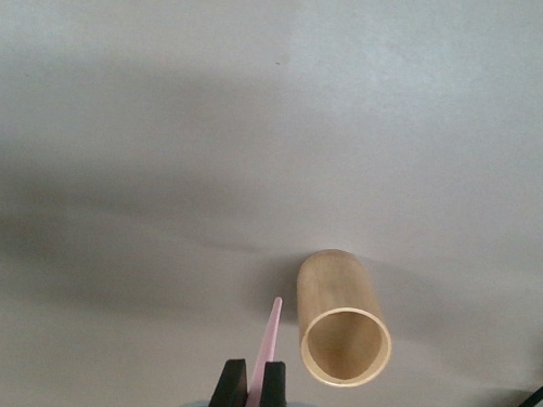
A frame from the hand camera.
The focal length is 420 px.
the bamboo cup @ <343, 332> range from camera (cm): 43.1
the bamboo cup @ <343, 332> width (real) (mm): 72
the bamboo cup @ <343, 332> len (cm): 14.0
